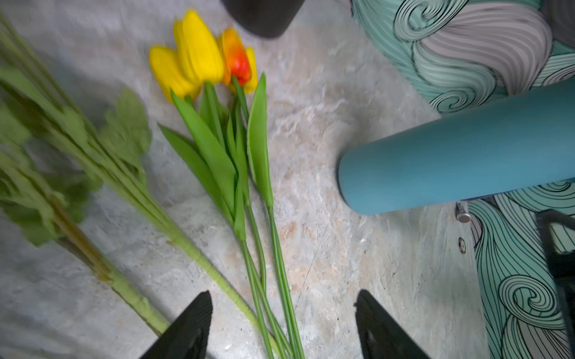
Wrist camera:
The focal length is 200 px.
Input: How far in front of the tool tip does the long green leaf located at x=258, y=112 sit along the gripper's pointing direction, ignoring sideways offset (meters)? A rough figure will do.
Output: 0.14 meters along the approach axis.
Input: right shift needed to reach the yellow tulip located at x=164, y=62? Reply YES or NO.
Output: NO.
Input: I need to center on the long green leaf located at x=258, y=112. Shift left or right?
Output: Left.
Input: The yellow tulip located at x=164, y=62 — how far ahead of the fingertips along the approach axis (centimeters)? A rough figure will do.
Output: The yellow tulip located at x=164, y=62: 13 centimeters.
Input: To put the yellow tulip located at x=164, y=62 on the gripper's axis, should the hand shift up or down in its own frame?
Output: It's up in the gripper's frame.
